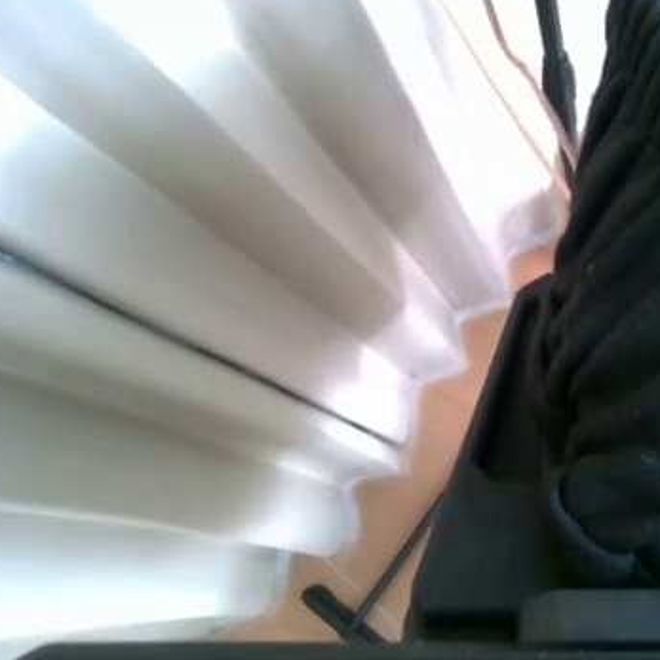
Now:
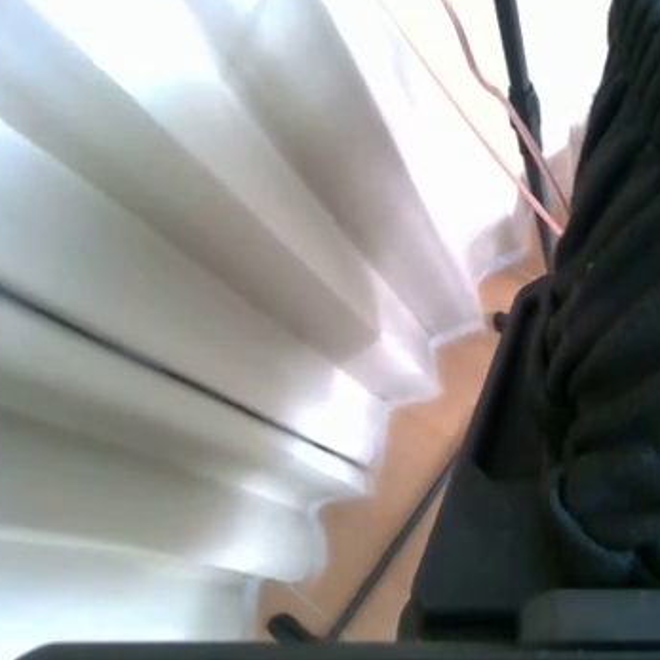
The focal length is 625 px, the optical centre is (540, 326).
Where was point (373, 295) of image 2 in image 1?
[400, 272]
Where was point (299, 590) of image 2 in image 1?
[333, 563]
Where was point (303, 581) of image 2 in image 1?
[336, 555]
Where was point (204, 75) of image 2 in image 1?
[232, 51]
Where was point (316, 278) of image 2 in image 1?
[346, 257]
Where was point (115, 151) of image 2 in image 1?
[147, 131]
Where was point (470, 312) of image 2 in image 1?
[498, 290]
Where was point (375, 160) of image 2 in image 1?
[404, 137]
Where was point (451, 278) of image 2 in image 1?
[479, 256]
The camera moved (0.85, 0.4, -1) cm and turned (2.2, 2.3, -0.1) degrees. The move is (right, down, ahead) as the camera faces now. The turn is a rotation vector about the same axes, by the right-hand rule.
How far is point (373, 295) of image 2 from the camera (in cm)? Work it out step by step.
In image 1: (400, 272)
Lens distortion: small
With the camera's turn undone = (400, 272) rotated by (-2.2, -2.3, 0.1) degrees = (374, 295)
Parallax in x = 374 - 373 = 1 px, too small to triangulate
Estimated depth ≈ 115.1 cm
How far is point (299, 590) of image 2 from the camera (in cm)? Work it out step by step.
In image 1: (333, 563)
Lens distortion: small
With the camera's turn undone = (333, 563) rotated by (-2.2, -2.3, 0.1) degrees = (301, 594)
Parallax in y = 594 - 590 = 4 px, too small to triangulate
Estimated depth ≈ 131.0 cm
